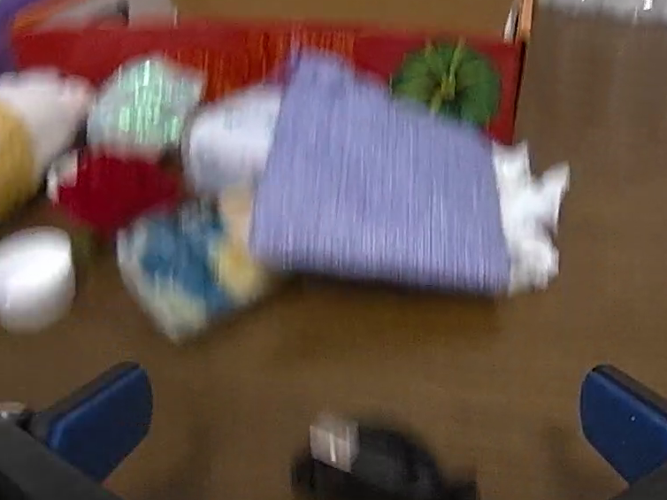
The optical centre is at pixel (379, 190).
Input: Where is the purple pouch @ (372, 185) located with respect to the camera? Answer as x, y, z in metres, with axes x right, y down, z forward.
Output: 0.001, -0.011, 0.257
